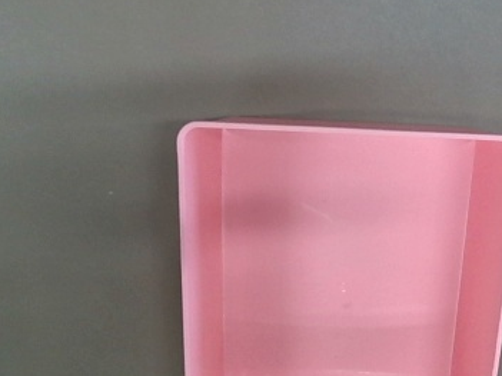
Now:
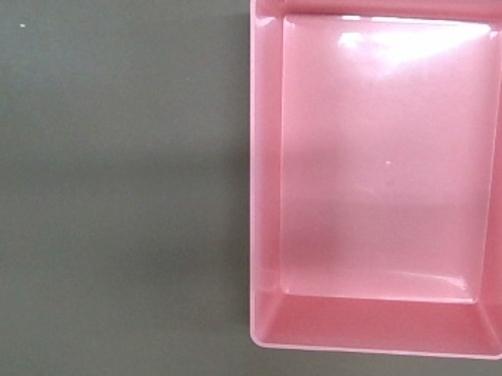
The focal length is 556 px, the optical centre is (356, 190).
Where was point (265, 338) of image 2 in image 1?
out of view
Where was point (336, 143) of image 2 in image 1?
[286, 264]
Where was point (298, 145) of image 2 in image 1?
[242, 266]
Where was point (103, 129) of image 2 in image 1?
[13, 250]
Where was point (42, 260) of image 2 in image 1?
out of view
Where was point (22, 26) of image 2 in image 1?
out of view
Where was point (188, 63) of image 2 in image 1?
[110, 179]
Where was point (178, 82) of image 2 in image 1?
[99, 199]
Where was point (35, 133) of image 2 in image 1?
out of view
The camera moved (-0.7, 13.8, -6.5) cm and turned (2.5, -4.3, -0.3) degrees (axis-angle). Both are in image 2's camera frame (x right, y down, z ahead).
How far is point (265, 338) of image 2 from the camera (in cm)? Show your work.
In image 1: out of view, so can't triangulate
Depth by eye ≈ 52.7 cm
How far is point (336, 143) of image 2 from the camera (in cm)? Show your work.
In image 1: (286, 264)
Lens distortion: small
Without the rotation = (286, 264) rotated by (-2.5, 4.3, 0.3) degrees = (327, 288)
Disparity in y = 288 − 143 = 145 px
Pixels from centre = 288 − 190 = 98 px
Depth = (focal length × move down − pixels from centre × move ahead) / disparity = (556 × 13.8 − 98 × (-6.5)) / 145 = (7672.8 − (-637)) / 145 = 8309.8 / 145 = 57.3 cm
